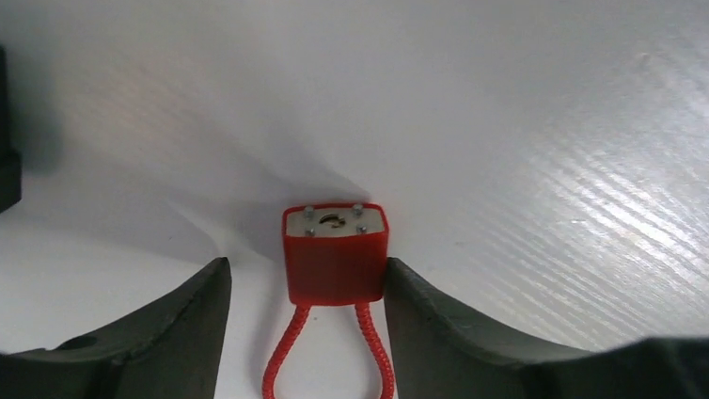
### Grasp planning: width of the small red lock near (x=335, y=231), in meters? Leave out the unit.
0.033

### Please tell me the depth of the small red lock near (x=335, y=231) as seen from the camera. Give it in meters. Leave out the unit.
0.126

